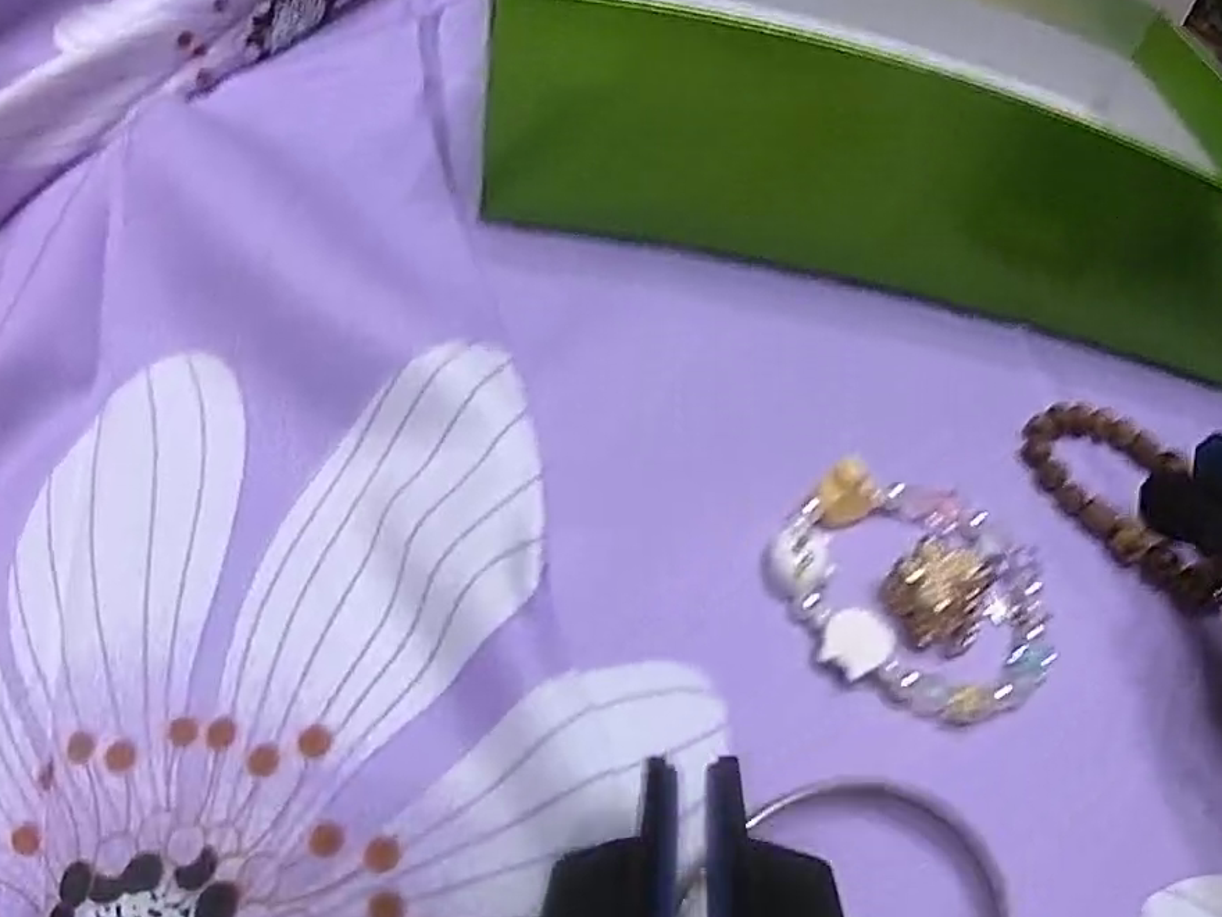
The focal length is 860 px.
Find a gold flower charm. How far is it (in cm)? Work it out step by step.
Pixel: (935, 588)
Opposite edges: (915, 647), (951, 542)
Size in the image = √((951 - 915)² + (647 - 542)²) = 111 px
Physical size ≈ 2.4 cm
Depth = focal length × physical size / size in the image = 860 × 2.4 / 111 = 18.6 cm
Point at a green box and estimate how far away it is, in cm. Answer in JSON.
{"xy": [735, 61], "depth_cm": 17.2}
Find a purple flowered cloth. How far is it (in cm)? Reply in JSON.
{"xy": [303, 538], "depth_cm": 15.9}
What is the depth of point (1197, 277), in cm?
21.4
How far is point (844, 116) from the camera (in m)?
0.18
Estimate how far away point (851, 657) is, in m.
0.16
